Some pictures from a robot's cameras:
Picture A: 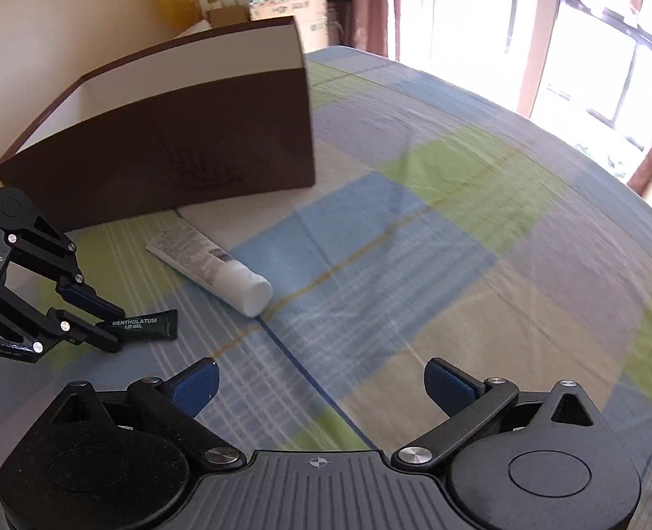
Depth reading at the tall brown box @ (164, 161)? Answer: Close to 0.254 metres.
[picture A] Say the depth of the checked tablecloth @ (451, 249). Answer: The camera is 0.249 metres from the checked tablecloth @ (451, 249).
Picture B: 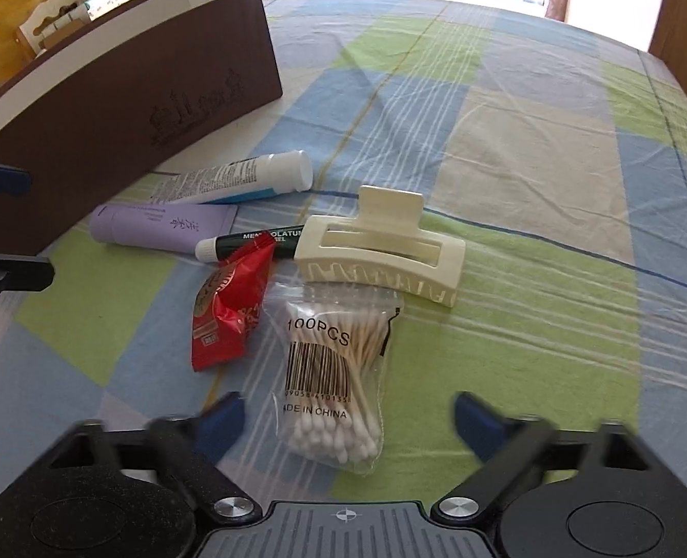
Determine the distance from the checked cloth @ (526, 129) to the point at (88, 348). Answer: About 0.367 metres.
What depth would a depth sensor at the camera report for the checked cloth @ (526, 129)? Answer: Depth: 0.275 metres.
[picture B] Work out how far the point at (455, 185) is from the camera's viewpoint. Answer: Somewhere near 0.247 metres.
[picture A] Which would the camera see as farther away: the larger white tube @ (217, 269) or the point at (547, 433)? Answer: The larger white tube @ (217, 269), by depth.
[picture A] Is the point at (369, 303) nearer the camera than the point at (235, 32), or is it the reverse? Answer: The nearer one is the point at (369, 303).
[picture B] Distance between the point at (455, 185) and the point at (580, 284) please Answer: They're about 0.105 metres apart.
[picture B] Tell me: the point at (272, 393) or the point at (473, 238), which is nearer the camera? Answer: Pretty sure it's the point at (272, 393).
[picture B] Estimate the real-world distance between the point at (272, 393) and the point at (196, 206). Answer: Looks like 0.145 metres.
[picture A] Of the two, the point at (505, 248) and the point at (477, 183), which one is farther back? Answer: The more distant is the point at (477, 183).
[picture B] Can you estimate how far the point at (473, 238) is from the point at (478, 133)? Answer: Roughly 0.109 metres.
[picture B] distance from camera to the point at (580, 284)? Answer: Roughly 0.197 metres from the viewpoint.
